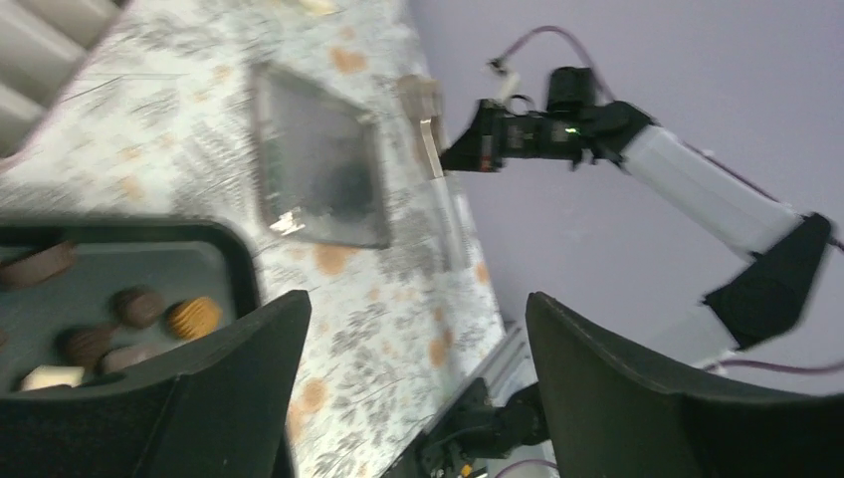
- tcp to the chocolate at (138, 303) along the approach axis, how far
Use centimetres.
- 6.3 cm.
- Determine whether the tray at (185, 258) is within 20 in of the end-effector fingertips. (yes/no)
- Yes.
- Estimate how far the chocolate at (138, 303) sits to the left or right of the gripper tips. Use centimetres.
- Left 18.1 cm.
